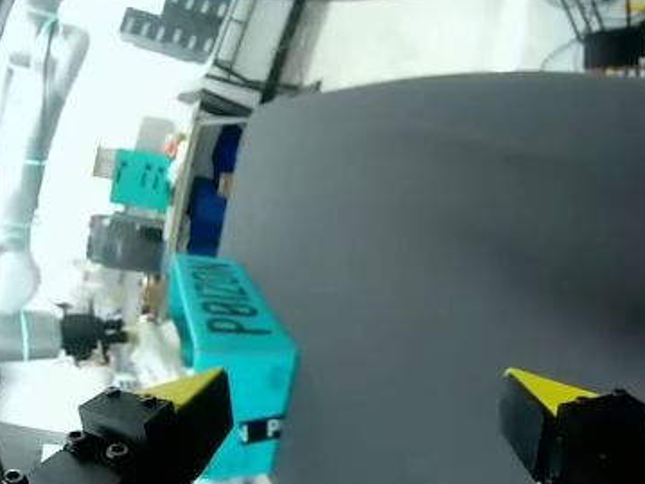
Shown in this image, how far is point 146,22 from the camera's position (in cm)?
218.2

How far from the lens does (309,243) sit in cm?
57.9

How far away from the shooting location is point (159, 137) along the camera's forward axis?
2840 mm

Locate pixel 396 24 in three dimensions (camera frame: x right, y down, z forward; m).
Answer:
(0.368, -1.170, 1.775)

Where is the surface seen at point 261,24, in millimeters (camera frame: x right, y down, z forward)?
(-582, -1880, 2904)

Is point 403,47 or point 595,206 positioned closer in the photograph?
point 595,206

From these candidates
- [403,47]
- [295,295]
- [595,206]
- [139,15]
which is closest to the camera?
[595,206]

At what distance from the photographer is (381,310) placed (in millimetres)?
407

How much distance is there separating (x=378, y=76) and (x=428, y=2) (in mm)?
485

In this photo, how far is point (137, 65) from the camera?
100.76 inches

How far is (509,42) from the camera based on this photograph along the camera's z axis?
3.701 feet

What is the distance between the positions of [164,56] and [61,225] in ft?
5.342

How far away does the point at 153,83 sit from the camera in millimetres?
2671

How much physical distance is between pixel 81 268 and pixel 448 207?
3374 mm

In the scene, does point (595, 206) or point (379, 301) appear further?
point (379, 301)

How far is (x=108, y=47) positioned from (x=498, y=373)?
328.0cm

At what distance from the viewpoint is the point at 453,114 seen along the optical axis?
34.5 centimetres

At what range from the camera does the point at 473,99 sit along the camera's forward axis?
1.062 feet

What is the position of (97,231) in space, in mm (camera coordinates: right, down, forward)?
(-1686, -69, 2484)

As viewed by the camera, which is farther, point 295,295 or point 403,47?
point 403,47

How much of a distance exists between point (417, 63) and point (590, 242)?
1615 mm

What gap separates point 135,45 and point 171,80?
0.445 m

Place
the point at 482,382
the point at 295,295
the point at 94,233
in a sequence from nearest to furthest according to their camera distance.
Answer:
the point at 482,382 < the point at 295,295 < the point at 94,233
